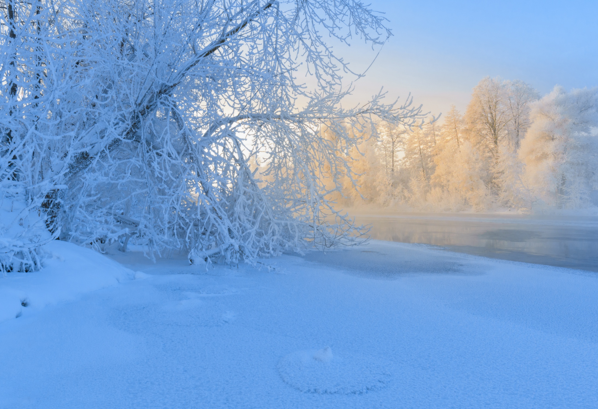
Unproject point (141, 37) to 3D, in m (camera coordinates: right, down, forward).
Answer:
(-1.76, -1.87, 4.27)

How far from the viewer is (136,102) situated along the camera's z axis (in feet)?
13.2

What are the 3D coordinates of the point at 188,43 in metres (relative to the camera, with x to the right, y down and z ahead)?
(-1.08, -1.57, 3.74)

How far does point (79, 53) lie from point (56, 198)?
1560 mm

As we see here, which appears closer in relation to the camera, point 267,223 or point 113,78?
point 113,78

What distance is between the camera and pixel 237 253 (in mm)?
4566

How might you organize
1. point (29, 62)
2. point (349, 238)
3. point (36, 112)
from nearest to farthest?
point (36, 112)
point (29, 62)
point (349, 238)

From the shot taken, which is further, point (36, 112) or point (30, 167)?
point (30, 167)

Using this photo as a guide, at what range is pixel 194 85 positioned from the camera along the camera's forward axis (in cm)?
447

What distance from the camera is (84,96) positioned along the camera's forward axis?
4.23m

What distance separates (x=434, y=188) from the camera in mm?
27766

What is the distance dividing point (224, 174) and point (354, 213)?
784 inches

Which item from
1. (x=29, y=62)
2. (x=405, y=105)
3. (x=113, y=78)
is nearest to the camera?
(x=29, y=62)

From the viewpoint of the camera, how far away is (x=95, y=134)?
3916mm

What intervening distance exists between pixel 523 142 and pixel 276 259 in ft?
80.4

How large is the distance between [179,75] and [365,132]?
2608 mm

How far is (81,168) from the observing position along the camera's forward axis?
3979 millimetres

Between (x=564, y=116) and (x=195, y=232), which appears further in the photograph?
(x=564, y=116)

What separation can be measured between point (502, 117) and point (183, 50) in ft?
90.9

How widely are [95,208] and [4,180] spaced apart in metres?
2.10

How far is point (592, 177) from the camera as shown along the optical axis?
23188 millimetres

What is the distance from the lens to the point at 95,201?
4.71m

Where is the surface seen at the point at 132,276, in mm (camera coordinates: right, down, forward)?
(-1624, 705, 3734)
